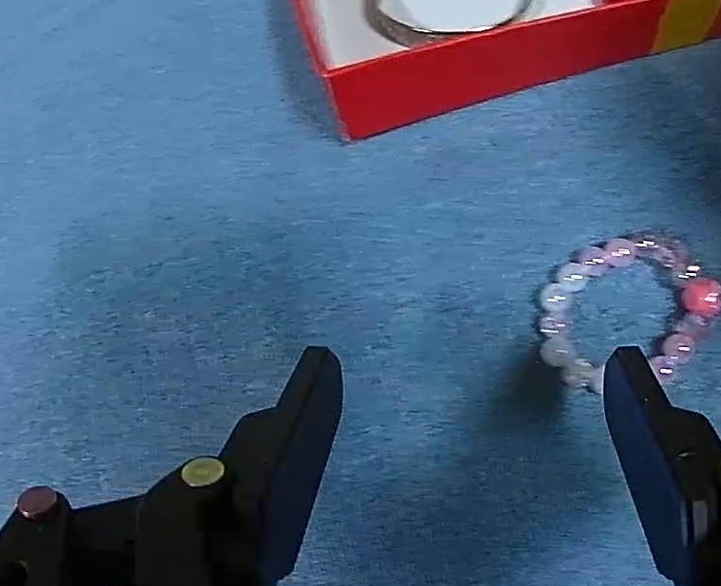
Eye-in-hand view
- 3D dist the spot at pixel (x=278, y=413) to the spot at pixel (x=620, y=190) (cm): 12.1
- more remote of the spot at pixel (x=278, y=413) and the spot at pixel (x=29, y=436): spot at pixel (x=29, y=436)
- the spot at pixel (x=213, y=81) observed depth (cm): 21.7
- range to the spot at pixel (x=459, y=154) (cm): 17.7
